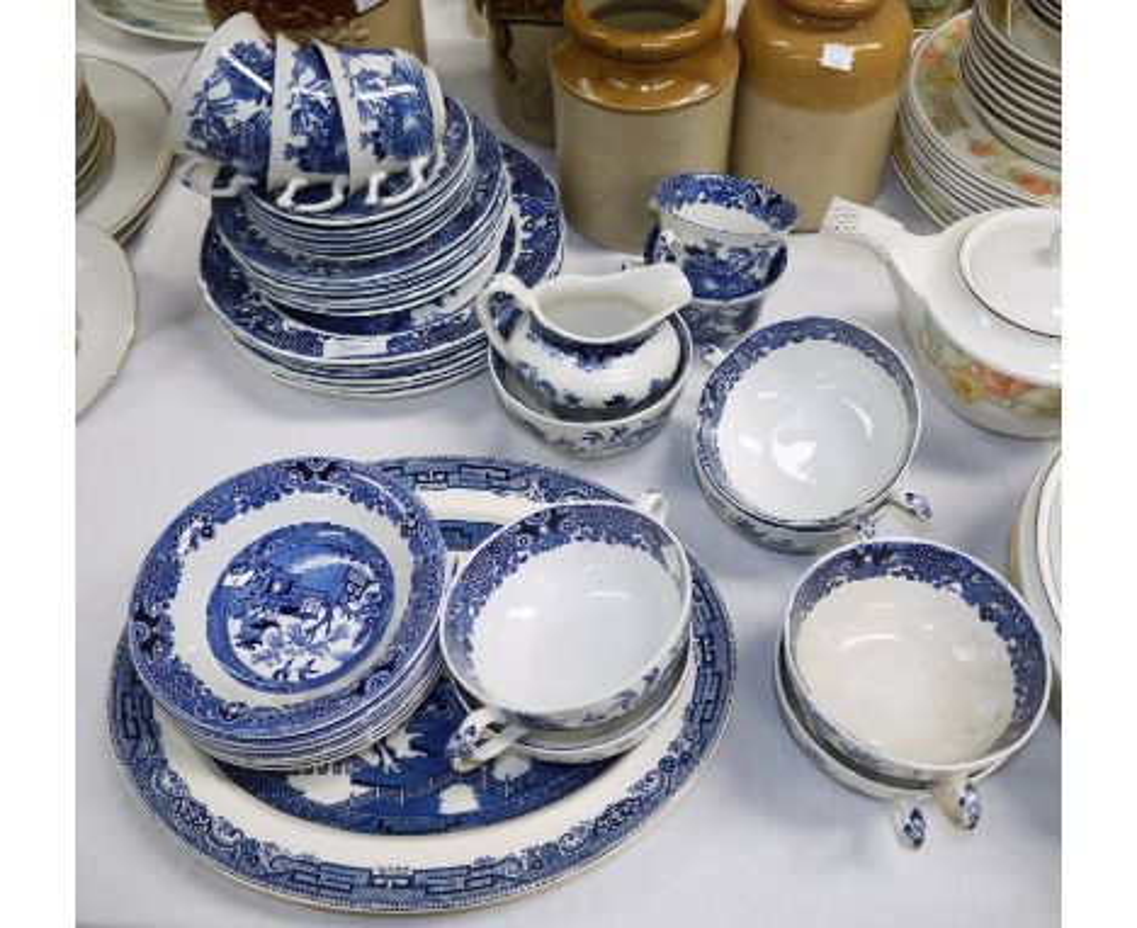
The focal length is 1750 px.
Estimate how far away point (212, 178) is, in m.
0.942
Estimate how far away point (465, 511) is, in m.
0.916
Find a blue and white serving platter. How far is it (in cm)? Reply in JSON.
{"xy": [414, 768], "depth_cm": 84.0}
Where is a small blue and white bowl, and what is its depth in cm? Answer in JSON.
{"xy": [287, 608], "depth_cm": 88.5}
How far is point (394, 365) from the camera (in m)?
0.966
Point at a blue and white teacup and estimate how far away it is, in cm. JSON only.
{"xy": [564, 623], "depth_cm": 87.2}
